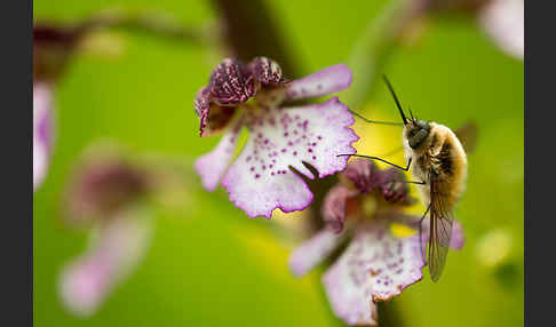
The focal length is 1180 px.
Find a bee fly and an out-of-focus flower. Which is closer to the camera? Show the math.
Bee fly: pixel (435, 174), depth ≈ 9.5 cm
Out-of-focus flower: pixel (109, 228), depth ≈ 14.9 cm
Compare the depths: 9.5 < 14.9
Answer: bee fly
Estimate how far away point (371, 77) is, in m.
0.122
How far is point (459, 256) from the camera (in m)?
0.126
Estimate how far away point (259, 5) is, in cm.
11.1
